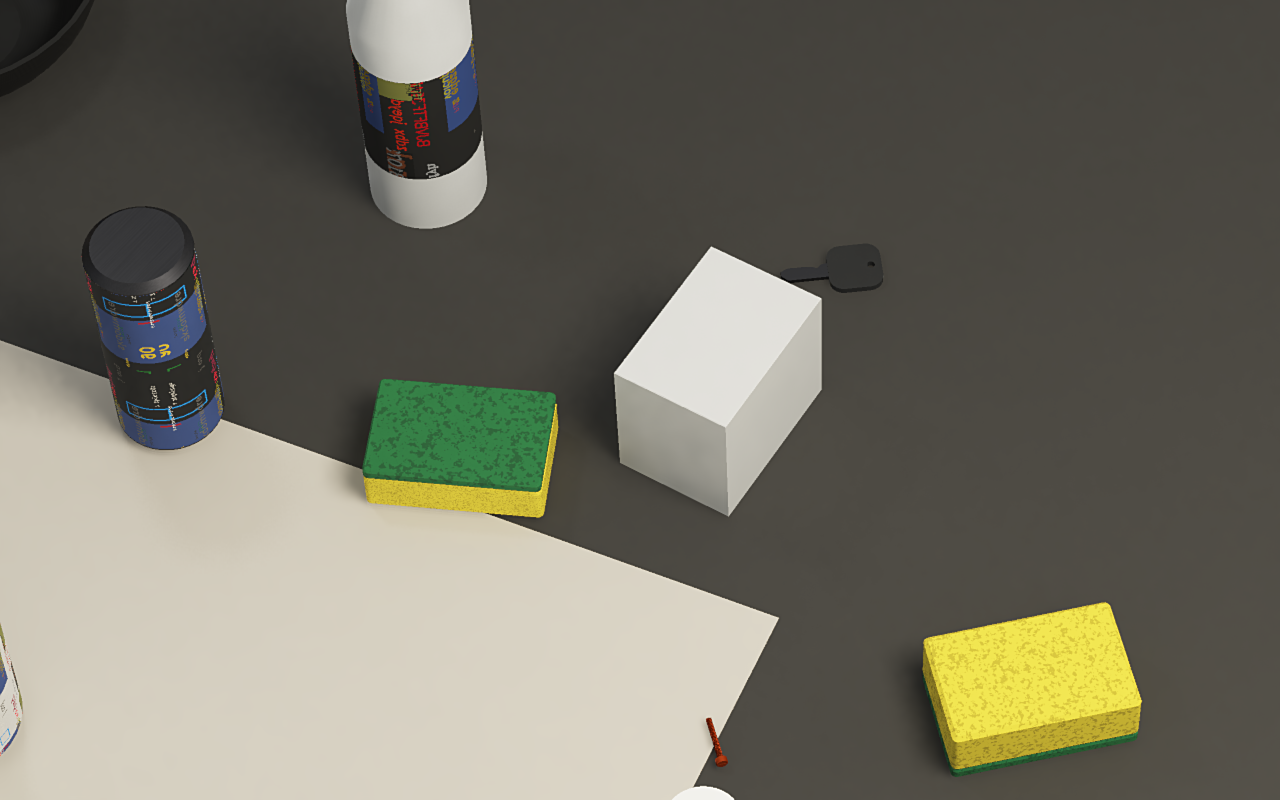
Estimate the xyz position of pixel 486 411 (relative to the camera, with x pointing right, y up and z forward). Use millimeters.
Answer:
(-74, -6, 2092)

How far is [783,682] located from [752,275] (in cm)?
19.9

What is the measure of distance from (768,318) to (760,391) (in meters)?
0.038

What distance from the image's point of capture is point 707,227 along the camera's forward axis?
2.190m

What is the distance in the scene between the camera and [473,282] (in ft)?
7.136

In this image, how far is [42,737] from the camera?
202.6 centimetres

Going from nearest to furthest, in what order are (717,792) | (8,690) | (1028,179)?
(717,792) → (8,690) → (1028,179)

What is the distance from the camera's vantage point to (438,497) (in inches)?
82.03

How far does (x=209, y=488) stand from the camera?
2.106 metres

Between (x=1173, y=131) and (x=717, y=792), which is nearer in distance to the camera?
(x=717, y=792)

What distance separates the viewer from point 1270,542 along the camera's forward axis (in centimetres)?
206.6

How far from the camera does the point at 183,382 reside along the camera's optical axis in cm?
207.6

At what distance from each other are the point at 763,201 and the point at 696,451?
19.3cm

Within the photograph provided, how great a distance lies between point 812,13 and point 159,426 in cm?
42.6

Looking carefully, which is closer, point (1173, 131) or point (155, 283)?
point (155, 283)

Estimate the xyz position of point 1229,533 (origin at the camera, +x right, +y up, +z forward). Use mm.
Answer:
(283, -64, 2070)

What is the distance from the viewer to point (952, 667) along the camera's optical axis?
1992 millimetres
